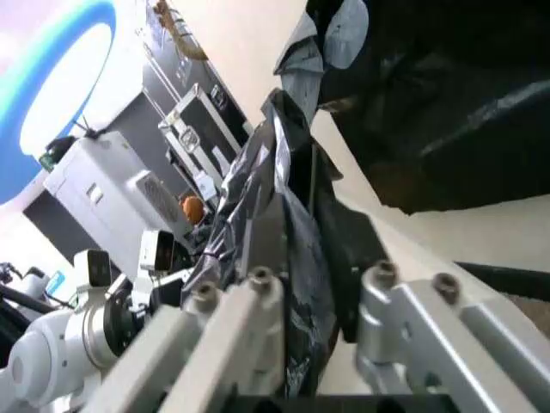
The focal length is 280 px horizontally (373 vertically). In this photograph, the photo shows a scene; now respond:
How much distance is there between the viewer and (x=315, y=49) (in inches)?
13.17

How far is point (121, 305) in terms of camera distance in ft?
1.168

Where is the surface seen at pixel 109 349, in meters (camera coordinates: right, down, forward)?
(-0.203, 0.132, 0.346)

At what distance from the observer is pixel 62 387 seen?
34.7 centimetres

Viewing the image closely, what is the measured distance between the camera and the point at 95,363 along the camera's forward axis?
0.347 m

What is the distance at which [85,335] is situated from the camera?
1.131 feet

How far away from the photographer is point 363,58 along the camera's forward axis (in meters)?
0.351

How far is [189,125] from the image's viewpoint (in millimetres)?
1279

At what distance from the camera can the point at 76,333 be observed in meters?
0.346

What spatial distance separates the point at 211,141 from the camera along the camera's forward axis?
4.285ft
